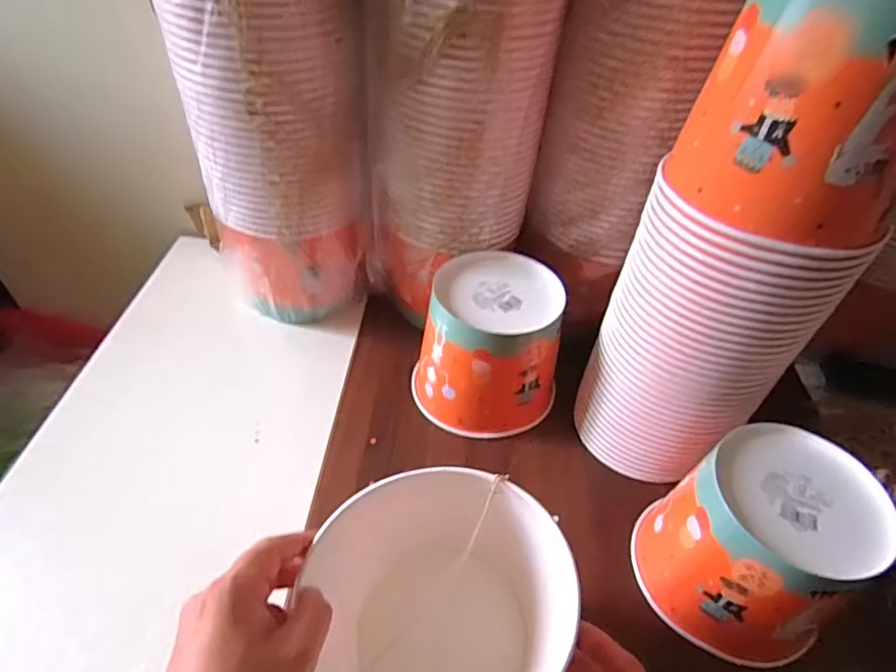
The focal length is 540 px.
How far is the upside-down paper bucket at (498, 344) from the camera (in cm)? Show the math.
Opposite edges: (488, 250), (488, 439)
Physical size: about 19.8 cm
Size in pixels = 439 - 250 = 189 px
Distance from the camera = focal length * physical size / size in pixels = 540 * 19.8 / 189 = 56.6 cm
